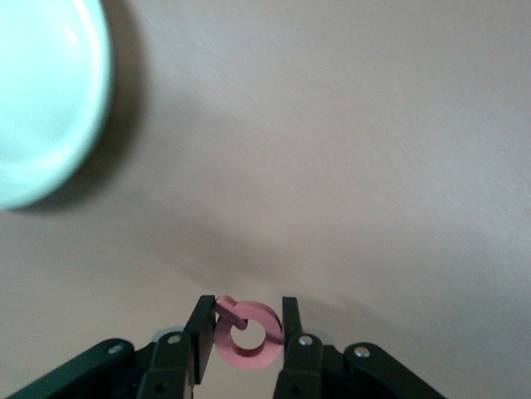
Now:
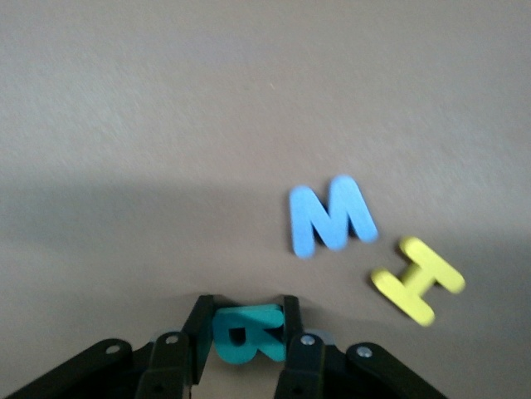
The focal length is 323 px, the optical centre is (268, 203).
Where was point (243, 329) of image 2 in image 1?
moved
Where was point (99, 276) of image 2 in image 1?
[437, 350]
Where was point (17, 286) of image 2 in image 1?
[371, 335]
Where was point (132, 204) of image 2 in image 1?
[488, 312]
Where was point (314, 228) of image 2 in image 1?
out of view
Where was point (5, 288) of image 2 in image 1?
[362, 333]
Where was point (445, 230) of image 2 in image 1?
out of view
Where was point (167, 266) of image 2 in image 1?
[494, 362]
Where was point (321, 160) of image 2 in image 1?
out of view
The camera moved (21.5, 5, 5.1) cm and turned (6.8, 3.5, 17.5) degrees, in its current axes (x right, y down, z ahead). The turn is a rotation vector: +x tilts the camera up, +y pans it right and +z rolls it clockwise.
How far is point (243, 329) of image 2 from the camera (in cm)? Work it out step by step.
Match in image 1: it moved, so can't triangulate
Estimated depth ~ 14.8 cm
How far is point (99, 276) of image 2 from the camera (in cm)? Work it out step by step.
Match in image 1: (437, 350)
Lens distortion: small
Corrected for the turn = (437, 350) rotated by (-6.8, -3.5, -17.5) degrees = (463, 335)
Disparity in x = 463 - 99 = 364 px
Pixels from centre = 463 - 268 = 195 px
Depth = (focal length * move right - pixels from centre * move ahead) / disparity = (323 * 21.5 - 195 * 5.1) / 364 = (6944.5 - 994.5) / 364 = 5950 / 364 = 16.3 cm
